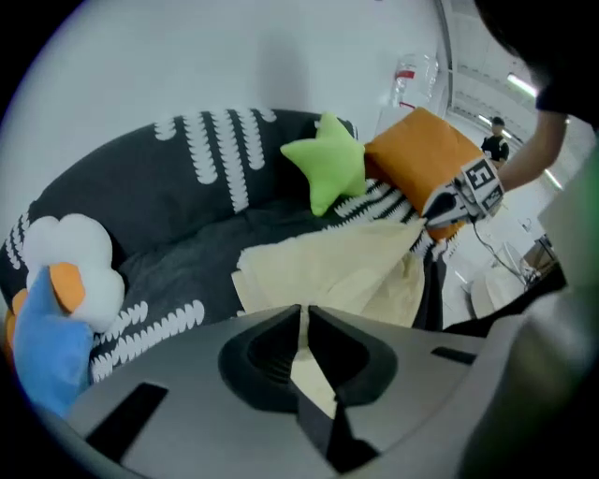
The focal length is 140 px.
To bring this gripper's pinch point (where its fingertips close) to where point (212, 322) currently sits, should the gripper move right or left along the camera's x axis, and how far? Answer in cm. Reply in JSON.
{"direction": "left", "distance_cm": 15.3}

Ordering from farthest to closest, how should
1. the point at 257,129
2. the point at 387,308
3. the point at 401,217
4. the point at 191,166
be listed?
the point at 401,217 → the point at 257,129 → the point at 191,166 → the point at 387,308

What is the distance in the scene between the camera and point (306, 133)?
0.396 m

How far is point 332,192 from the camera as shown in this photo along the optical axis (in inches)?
15.17

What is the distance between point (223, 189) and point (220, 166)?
5.6cm

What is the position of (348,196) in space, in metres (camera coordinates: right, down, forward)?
(0.161, -0.142, 0.456)

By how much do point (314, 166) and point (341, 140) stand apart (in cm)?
12.4

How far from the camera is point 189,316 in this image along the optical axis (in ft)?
0.610

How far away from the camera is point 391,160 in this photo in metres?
0.461

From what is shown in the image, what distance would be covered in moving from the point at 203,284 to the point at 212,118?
36.7cm

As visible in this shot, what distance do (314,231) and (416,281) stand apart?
263 mm

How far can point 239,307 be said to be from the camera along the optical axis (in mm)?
213

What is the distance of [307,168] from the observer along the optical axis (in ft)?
1.210

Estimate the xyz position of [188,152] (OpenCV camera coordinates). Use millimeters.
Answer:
(-244, -189, 230)

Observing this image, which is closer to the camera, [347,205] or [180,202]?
[180,202]

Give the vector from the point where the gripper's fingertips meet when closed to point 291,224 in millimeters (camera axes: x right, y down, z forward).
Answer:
(-32, -92, 252)

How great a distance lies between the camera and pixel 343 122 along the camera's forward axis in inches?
18.96

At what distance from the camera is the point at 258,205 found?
0.407 m

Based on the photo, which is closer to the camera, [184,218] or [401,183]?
[184,218]

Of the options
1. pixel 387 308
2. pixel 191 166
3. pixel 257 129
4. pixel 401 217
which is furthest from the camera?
pixel 401 217

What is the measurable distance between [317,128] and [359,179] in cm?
21.9

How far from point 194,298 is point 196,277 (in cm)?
4.7

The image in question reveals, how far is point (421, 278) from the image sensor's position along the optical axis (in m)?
0.249

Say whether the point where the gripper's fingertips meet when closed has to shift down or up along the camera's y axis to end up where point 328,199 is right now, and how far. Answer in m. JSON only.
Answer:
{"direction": "up", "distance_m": 0.165}

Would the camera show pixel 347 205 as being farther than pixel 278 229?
Yes

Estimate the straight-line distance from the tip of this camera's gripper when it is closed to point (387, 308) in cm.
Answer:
18.9

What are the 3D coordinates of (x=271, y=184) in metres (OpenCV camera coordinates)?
(-0.087, -0.163, 0.404)
